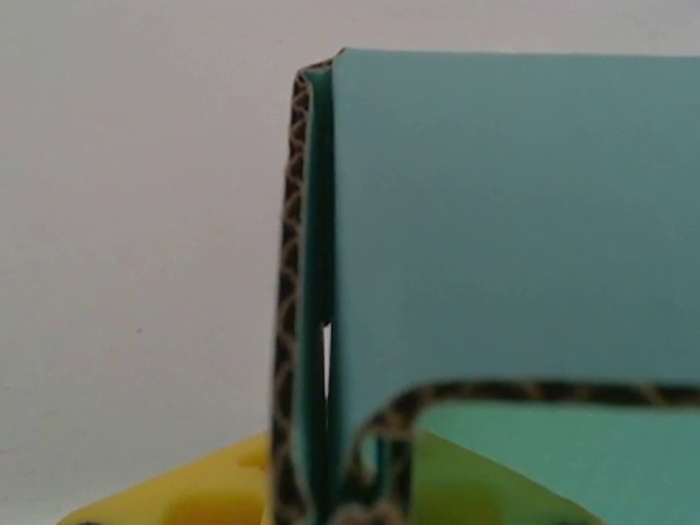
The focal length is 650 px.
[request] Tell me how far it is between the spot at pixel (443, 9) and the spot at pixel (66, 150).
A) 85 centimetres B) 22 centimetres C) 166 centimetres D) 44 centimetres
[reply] B
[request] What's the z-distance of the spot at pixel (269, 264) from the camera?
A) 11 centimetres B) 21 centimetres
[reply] B
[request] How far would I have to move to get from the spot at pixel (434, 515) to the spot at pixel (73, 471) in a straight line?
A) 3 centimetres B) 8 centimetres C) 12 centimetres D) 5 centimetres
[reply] C
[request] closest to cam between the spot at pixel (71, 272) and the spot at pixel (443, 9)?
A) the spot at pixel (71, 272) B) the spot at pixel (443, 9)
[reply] A
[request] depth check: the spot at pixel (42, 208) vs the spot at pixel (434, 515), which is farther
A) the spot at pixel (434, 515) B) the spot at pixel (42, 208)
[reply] B
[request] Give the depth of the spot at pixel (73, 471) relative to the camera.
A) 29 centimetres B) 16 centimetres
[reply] B
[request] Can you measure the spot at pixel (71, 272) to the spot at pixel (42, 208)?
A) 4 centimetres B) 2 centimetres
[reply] B
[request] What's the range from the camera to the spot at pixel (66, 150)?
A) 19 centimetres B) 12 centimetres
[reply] A
